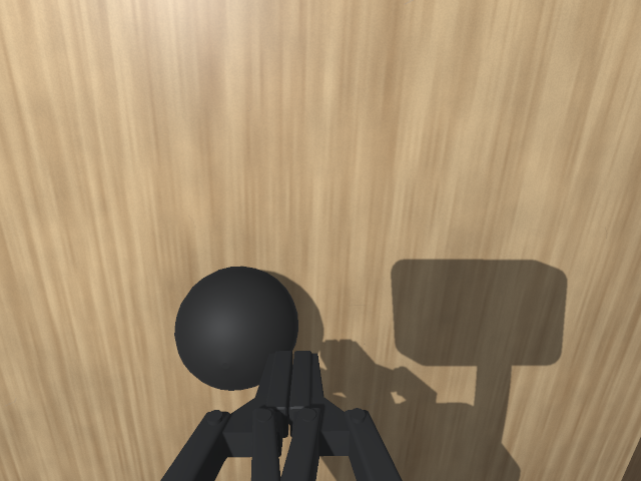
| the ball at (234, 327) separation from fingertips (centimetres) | 2.8 |
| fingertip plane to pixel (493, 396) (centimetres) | 5.9 |
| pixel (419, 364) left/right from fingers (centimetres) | 7.1 to the right |
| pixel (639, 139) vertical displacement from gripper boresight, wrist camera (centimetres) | 8.3 up |
